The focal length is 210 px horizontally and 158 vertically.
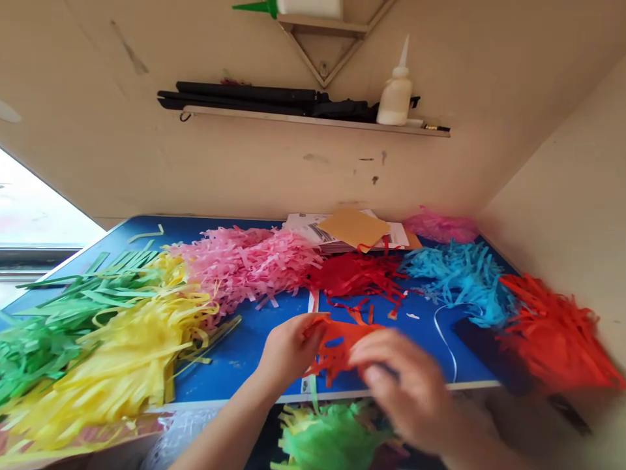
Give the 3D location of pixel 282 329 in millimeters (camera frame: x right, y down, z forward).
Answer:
(-39, 170, 290)

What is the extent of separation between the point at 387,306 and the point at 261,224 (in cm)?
58.7

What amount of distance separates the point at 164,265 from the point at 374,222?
568mm

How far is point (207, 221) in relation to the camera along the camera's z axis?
0.834 meters

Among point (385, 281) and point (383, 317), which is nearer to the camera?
point (383, 317)

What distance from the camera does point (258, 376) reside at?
0.896 feet

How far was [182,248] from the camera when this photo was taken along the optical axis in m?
0.575

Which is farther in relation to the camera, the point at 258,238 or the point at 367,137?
the point at 258,238

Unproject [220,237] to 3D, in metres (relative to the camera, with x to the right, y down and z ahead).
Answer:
(-0.225, 0.010, 0.561)

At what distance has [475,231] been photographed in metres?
0.614

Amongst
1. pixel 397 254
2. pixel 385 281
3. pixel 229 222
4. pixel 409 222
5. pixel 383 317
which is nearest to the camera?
pixel 383 317

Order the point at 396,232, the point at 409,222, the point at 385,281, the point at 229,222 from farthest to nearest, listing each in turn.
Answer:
the point at 229,222, the point at 409,222, the point at 396,232, the point at 385,281

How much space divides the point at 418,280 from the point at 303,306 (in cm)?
30.5

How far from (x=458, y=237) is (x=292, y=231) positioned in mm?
502

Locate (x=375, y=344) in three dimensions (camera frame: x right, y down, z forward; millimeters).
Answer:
(63, 149, 202)

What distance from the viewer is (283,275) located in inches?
20.27

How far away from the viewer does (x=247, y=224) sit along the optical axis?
2.776 feet

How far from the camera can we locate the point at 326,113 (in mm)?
400

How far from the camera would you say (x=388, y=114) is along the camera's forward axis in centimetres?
39.0

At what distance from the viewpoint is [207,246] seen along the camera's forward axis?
0.544 meters

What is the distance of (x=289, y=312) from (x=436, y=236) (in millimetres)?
536

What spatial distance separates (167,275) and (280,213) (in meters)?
0.383

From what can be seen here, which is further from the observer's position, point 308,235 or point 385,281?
point 308,235
